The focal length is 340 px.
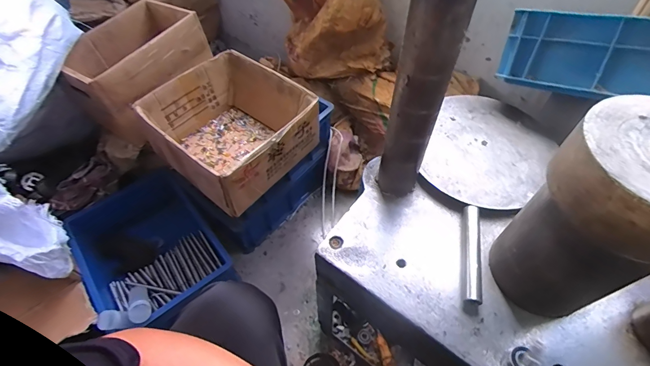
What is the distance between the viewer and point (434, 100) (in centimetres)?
42.2

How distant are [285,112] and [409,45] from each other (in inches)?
19.02

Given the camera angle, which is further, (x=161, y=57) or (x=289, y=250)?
(x=289, y=250)

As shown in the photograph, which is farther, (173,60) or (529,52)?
(173,60)

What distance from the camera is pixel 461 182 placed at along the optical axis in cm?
56.6

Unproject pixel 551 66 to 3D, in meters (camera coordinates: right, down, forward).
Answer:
(0.391, -0.201, 0.590)

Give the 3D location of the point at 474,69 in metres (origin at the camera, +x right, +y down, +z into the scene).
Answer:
(0.447, -0.337, 1.020)

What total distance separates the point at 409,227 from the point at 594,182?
0.277 meters

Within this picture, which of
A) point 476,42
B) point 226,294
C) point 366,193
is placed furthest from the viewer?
point 476,42

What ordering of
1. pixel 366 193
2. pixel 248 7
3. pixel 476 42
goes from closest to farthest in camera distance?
pixel 366 193 < pixel 476 42 < pixel 248 7

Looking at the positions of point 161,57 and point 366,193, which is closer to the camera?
point 366,193

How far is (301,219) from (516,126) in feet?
2.098

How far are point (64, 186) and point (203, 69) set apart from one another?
47.4cm

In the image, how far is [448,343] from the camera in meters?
0.444

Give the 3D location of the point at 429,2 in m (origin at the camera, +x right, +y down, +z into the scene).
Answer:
(0.101, -0.175, 0.330)

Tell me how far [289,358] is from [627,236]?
754 millimetres

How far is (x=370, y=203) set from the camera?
56.8 cm

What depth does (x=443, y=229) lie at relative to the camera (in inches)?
21.28

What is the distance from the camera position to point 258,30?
1.533 meters

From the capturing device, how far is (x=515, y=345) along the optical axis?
0.437m

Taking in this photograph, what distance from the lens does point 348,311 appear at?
0.868 metres

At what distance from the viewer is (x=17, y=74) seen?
0.615m

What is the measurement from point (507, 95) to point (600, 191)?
2.588 feet
